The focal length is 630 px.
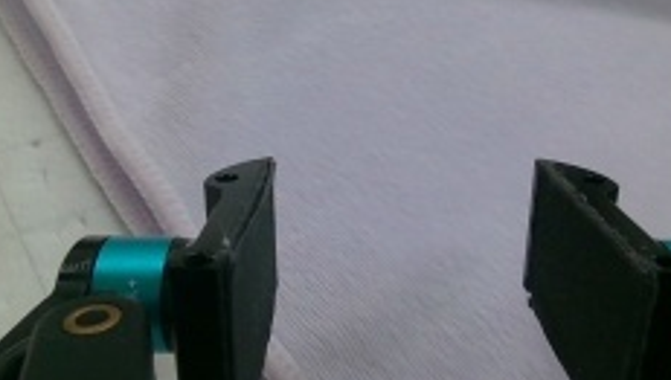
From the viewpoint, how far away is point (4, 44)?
170 mm

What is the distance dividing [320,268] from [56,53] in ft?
0.29

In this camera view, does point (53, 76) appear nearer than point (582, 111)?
Yes

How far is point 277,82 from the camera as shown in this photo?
0.19 metres

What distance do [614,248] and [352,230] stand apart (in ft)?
0.29

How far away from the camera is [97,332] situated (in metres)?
0.07

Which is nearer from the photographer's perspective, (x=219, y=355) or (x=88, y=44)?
(x=219, y=355)

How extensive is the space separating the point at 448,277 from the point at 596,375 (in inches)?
3.14

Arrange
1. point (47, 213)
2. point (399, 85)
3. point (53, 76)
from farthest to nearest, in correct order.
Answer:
point (399, 85) > point (53, 76) > point (47, 213)

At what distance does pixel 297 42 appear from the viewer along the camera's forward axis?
0.652ft

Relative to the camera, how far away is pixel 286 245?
0.15 metres

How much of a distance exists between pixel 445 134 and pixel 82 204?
0.11 meters

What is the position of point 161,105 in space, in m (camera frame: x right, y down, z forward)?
(-0.046, -0.022, 0.168)

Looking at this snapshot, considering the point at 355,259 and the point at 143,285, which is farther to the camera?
the point at 355,259

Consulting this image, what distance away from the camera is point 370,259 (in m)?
0.16

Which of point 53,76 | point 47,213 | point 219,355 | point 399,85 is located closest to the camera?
point 219,355

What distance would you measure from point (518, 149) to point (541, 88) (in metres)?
0.04

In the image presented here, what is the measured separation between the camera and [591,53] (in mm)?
246

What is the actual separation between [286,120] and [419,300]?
63 mm

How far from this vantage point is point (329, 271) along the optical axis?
5.99 inches

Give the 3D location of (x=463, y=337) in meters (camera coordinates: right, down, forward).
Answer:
(0.031, 0.035, 0.151)

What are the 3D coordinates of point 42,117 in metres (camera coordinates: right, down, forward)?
(-0.073, -0.018, 0.158)

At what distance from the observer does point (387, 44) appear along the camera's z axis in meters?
0.21
